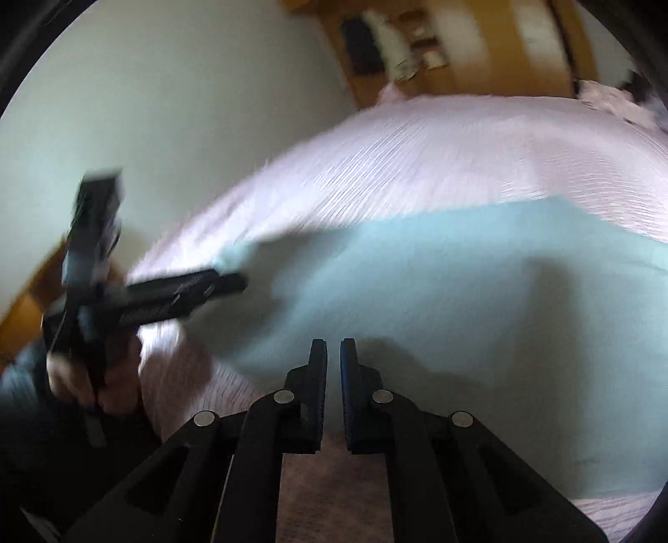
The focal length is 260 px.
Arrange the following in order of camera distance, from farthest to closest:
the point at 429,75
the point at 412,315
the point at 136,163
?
1. the point at 429,75
2. the point at 136,163
3. the point at 412,315

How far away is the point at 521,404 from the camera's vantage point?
9.1 cm

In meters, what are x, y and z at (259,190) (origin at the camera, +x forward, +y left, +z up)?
(0.566, 0.176, 0.212)

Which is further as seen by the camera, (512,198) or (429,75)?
(429,75)

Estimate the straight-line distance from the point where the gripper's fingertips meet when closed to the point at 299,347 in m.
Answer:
0.058

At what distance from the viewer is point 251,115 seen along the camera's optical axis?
6.041 ft

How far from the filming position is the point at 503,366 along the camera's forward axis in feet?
0.362

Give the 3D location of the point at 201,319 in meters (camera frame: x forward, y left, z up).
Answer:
(0.254, 0.146, -0.045)

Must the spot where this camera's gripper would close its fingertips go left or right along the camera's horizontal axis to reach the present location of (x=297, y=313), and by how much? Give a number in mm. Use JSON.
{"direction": "left", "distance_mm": 30}

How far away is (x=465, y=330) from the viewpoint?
13.8 centimetres

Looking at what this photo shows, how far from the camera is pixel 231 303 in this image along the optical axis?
0.254m

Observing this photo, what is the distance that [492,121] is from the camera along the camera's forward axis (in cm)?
46.3

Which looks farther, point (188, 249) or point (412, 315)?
point (188, 249)

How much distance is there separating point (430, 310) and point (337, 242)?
5.24 inches

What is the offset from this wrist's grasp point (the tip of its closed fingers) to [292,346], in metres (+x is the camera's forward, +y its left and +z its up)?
(0.053, 0.031, -0.013)

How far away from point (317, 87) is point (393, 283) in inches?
127.44

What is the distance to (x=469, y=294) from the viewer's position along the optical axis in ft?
0.508

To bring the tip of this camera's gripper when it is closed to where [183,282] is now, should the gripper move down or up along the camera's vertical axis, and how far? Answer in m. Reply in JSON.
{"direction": "up", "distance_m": 0.034}

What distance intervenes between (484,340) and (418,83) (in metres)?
3.144

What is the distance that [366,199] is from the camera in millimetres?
321

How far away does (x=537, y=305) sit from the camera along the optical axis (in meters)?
0.124

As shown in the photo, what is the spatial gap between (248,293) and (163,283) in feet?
0.315

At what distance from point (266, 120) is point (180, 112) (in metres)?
0.884

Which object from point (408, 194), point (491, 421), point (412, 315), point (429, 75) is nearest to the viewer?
point (491, 421)

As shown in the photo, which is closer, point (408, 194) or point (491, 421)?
point (491, 421)

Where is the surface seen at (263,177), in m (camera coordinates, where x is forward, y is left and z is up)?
(0.665, 0.197, 0.289)

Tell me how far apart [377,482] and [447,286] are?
13.3 cm
